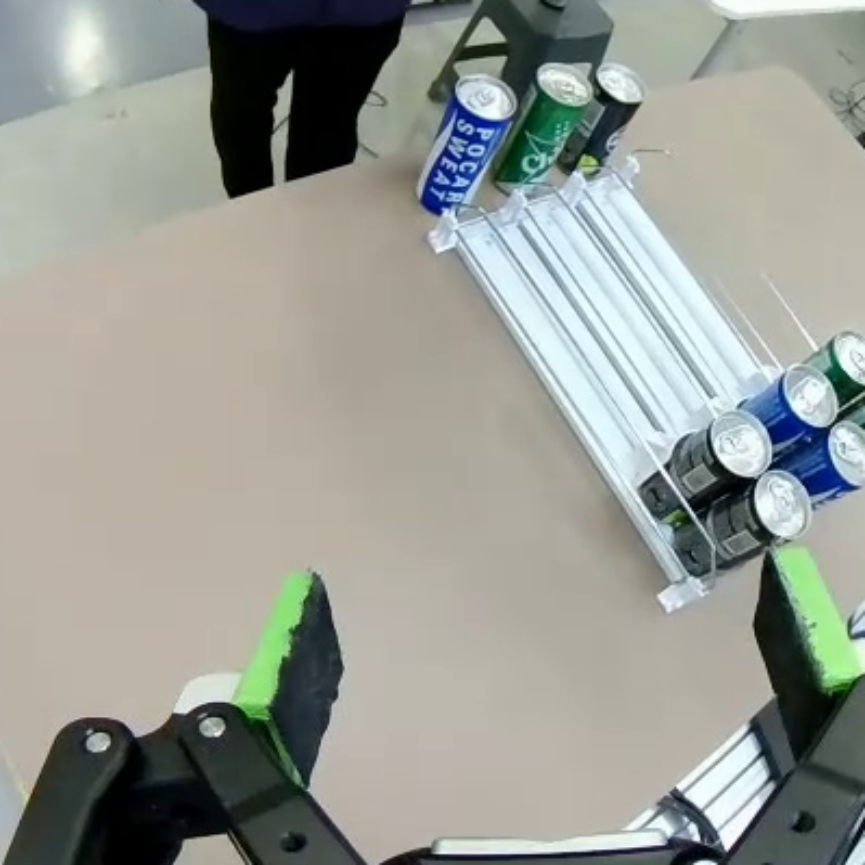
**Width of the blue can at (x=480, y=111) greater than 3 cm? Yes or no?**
Yes.

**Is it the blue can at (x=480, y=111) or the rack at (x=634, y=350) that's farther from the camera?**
The rack is the farther one.

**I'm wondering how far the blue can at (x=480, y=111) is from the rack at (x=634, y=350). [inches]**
That's roughly 9.9 in.

